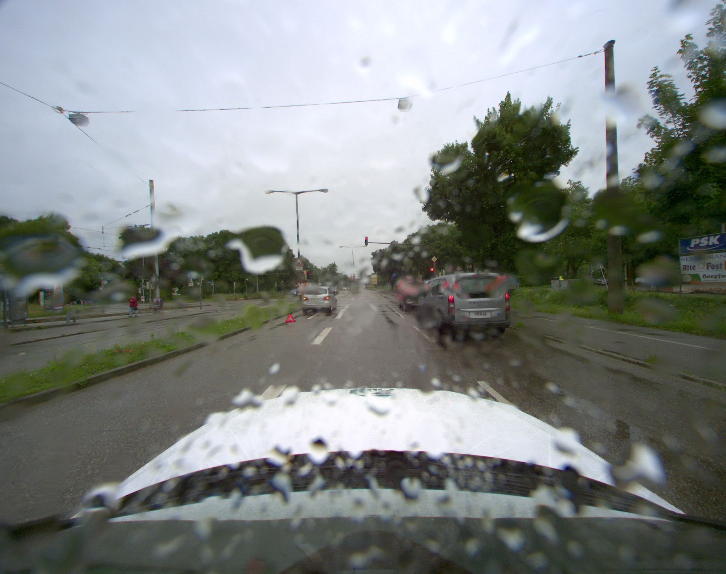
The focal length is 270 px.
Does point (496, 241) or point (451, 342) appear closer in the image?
point (451, 342)

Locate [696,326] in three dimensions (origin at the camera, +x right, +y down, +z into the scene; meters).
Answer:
(8.64, 1.06, 7.15)

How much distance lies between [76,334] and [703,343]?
21.8 meters

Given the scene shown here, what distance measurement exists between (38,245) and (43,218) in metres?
8.18

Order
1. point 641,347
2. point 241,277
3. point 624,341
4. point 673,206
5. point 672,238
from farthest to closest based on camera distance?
point 241,277 > point 672,238 > point 673,206 > point 624,341 > point 641,347

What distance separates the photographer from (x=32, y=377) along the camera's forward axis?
4289mm

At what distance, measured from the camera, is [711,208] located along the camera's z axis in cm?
645

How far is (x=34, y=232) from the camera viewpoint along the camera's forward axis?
156 feet

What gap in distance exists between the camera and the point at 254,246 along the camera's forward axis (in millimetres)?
79537

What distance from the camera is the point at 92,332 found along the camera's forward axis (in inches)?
525

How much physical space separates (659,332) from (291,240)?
74.2 ft

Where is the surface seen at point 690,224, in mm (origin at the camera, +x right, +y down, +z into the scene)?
(9566, -1781, 8052)

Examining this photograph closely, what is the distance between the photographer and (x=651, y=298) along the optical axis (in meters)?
14.6

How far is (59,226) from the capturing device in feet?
164

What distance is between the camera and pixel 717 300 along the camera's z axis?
12.3 metres

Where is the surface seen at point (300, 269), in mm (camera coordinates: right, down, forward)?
(-6059, -1380, 24221)

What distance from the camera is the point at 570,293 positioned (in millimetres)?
20847

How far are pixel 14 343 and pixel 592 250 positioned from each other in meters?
61.2

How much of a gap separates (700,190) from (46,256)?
74873 mm

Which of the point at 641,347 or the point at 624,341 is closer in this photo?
the point at 641,347

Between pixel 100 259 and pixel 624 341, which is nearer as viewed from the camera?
pixel 624 341

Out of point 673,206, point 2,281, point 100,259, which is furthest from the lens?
point 100,259

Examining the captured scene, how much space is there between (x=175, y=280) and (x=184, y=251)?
95.0ft
